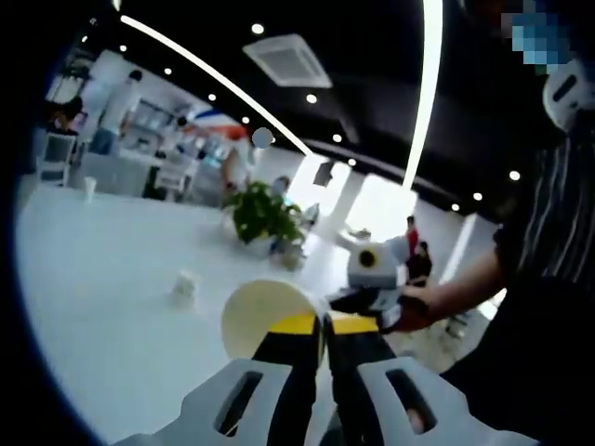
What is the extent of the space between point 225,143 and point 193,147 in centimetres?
92.9

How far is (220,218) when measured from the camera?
1130 millimetres

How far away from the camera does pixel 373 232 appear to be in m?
5.104

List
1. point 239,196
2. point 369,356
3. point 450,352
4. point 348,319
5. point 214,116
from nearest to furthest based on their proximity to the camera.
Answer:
point 369,356, point 348,319, point 239,196, point 450,352, point 214,116

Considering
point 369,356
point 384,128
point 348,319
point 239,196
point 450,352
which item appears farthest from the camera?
point 384,128

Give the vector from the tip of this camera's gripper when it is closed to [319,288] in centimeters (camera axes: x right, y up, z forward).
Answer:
(0.7, -20.3, 68.9)

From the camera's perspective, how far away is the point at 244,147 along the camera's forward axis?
149.0 centimetres

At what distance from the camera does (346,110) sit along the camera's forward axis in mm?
3135

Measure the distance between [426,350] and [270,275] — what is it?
2.546 m

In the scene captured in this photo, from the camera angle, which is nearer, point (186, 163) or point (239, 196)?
point (239, 196)

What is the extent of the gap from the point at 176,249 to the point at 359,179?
527.5 centimetres

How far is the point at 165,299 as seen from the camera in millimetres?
325

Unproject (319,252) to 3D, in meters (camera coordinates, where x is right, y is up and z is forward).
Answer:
(0.007, -0.175, 1.455)

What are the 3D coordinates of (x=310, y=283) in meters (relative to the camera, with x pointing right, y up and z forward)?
(-0.032, -0.236, 0.823)

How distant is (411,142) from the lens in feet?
10.736

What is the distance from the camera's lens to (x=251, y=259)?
0.790 m

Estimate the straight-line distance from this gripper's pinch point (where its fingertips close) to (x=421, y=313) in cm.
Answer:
21.7

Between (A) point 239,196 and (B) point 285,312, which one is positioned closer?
(B) point 285,312

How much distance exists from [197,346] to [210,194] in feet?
9.232

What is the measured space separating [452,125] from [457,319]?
289.0cm

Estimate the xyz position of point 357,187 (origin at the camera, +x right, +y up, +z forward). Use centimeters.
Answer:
(108.3, 114.6, 534.4)

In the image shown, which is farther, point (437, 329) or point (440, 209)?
point (440, 209)

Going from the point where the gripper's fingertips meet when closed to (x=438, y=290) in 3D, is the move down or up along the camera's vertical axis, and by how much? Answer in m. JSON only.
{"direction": "down", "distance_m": 0.057}

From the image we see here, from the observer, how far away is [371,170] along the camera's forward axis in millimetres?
5288

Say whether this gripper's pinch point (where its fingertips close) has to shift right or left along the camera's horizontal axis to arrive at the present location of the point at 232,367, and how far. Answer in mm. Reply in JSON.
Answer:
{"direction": "left", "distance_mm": 29}

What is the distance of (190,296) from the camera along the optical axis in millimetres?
345

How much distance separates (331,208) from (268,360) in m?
5.403
